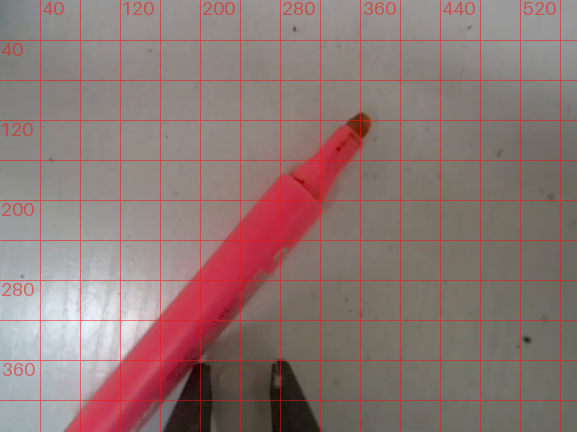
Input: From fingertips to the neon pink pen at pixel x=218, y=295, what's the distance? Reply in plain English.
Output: Straight-line range from the fingertips to the neon pink pen at pixel x=218, y=295: 0.027m.
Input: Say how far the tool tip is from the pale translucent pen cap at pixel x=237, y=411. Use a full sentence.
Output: Right now, the pale translucent pen cap at pixel x=237, y=411 is 0.010m from the gripper tips.
